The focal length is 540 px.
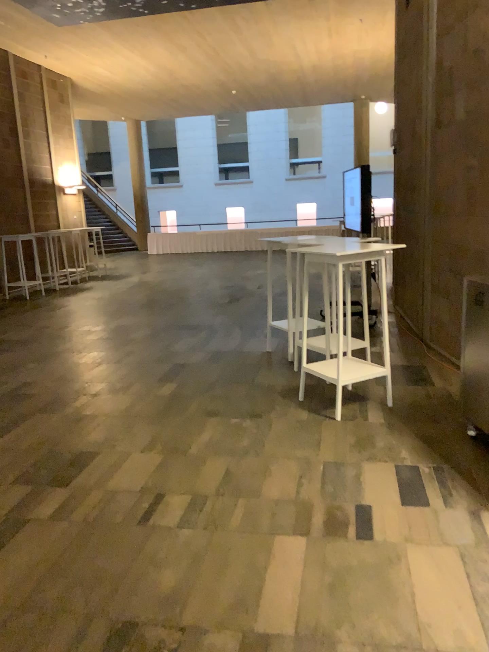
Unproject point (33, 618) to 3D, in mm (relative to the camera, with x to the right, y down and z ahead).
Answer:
(-792, 1130, 2039)

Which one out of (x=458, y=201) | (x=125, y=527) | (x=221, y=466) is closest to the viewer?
(x=125, y=527)

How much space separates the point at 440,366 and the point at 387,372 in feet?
3.66

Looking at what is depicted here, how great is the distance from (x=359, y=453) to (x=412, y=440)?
1.28 feet

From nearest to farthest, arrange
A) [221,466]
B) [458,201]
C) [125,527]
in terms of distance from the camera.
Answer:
[125,527] < [221,466] < [458,201]

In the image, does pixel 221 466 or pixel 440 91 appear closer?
pixel 221 466

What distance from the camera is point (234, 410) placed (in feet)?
13.3

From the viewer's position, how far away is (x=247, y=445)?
346cm

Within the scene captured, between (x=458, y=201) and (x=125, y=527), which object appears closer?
(x=125, y=527)

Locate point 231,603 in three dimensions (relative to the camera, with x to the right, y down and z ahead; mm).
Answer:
(-45, 1094, 2080)

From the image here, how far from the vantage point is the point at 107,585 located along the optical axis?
2215mm

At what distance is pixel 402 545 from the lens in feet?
7.80

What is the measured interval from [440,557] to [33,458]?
8.00 feet

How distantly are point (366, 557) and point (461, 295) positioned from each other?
2.85 meters

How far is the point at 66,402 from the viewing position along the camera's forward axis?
4359 millimetres

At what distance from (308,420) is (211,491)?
1.12m

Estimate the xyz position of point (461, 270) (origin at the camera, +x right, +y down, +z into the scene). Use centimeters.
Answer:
(184, -41, 459)

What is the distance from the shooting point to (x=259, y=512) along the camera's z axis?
2.71 metres

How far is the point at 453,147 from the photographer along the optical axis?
4562 mm

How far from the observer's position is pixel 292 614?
2.02 metres

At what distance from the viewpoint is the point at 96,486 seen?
3029 millimetres

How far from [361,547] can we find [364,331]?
94.7 inches
